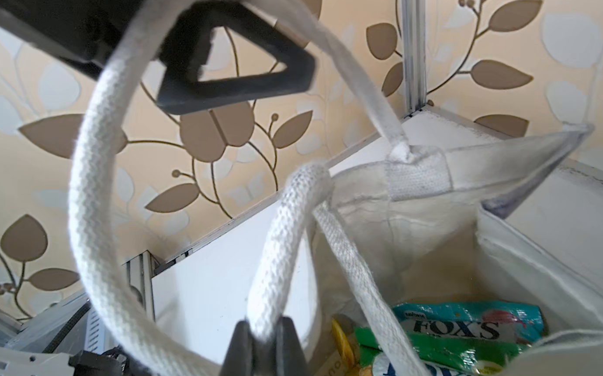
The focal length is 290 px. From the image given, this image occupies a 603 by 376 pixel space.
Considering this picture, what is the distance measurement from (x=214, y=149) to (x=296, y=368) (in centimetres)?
55.5

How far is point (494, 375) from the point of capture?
0.243 meters

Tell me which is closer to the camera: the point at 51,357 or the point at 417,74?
the point at 51,357

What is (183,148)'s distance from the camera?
21.74 inches

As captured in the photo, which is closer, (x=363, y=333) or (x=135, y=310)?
(x=135, y=310)

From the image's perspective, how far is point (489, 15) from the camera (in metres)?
0.541

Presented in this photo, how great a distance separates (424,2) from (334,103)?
0.850 ft

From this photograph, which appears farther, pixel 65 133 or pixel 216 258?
pixel 216 258

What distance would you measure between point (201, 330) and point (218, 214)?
10.03 inches

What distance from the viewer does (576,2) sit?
1.441 ft

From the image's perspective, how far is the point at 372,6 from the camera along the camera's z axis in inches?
23.95

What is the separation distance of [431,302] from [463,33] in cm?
50.0

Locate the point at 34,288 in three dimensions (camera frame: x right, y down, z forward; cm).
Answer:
(-54.1, 19.1, 54.1)

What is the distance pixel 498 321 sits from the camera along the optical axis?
302 millimetres

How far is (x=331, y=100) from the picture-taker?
0.670 metres

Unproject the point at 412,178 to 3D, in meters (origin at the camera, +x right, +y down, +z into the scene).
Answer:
(0.077, -0.007, 0.223)

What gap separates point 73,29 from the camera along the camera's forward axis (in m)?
0.082
